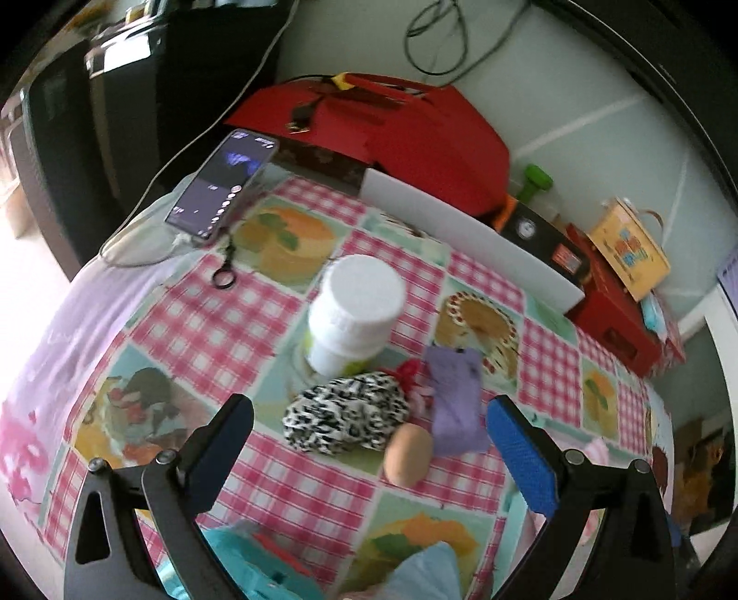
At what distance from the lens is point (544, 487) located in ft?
0.193

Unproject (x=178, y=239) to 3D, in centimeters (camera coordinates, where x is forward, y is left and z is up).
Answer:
(25.6, 21.1, 8.7)

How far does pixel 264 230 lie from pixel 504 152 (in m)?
0.475

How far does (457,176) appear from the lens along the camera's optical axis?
1.126 ft

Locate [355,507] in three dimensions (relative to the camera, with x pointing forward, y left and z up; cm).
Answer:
(18.1, 0.9, -14.3)

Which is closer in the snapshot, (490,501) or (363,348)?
(363,348)

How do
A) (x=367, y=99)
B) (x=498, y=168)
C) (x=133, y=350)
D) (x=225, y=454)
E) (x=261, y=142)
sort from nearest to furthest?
(x=225, y=454), (x=133, y=350), (x=261, y=142), (x=498, y=168), (x=367, y=99)

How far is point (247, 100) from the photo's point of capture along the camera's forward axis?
0.390m

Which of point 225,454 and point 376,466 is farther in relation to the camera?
point 376,466

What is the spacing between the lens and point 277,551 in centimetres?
12.1

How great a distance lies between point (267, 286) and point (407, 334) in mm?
145

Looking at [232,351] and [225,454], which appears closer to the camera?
[225,454]

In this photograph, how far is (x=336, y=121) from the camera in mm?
390

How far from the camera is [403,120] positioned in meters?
0.315

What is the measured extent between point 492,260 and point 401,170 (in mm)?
191

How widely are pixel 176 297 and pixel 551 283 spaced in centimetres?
50.2

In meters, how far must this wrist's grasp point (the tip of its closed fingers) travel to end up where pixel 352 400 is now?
0.057

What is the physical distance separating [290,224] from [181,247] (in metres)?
0.131

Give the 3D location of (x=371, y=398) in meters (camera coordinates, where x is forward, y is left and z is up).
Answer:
(0.193, -0.003, -0.056)

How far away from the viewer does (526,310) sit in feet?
1.123

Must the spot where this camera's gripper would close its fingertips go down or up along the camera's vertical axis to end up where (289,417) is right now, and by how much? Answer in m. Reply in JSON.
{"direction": "down", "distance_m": 0.036}

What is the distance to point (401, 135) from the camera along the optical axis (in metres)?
0.334

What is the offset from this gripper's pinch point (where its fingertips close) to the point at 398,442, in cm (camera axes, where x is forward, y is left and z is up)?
(5.1, -2.1, -5.1)

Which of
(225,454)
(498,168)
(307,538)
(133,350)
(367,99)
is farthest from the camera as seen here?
(367,99)

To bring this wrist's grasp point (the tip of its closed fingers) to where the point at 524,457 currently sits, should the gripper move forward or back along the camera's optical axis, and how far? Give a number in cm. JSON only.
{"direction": "back", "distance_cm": 5.7}

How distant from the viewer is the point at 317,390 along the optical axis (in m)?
0.203

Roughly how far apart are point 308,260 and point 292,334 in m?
0.088
